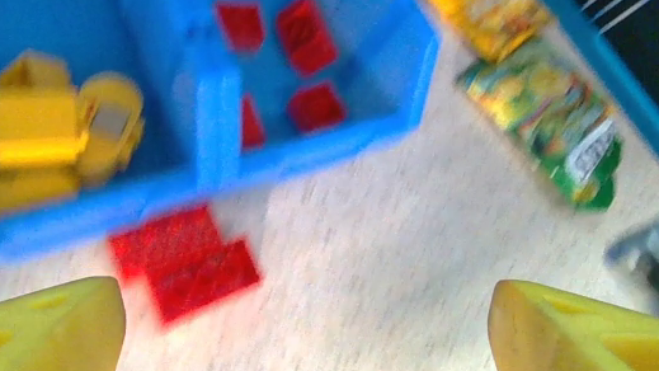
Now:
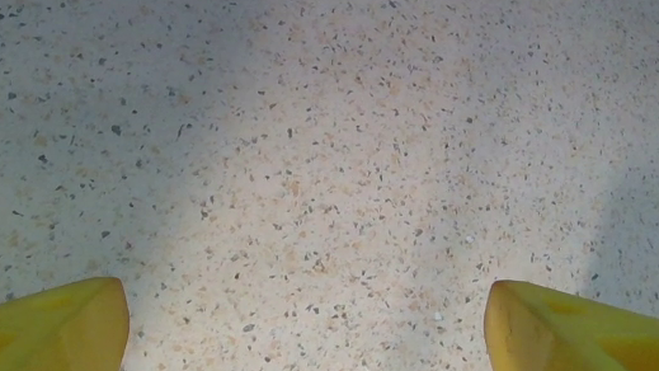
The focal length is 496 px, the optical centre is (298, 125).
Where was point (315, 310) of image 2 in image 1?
out of view
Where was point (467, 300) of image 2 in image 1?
out of view
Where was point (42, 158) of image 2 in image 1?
out of view
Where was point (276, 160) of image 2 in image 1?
out of view
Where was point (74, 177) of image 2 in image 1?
out of view
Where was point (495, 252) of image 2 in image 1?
out of view
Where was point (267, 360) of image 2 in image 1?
out of view
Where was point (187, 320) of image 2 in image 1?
out of view
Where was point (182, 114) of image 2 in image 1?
out of view
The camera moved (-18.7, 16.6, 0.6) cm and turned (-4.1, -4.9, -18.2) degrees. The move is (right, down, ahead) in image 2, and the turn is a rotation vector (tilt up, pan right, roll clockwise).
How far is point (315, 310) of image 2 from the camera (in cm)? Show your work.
Same point in image 1: out of view, so can't triangulate
Depth by eye ~ 20.3 cm
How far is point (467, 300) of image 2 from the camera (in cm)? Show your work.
Same point in image 1: out of view, so can't triangulate
Depth by eye ~ 23.3 cm
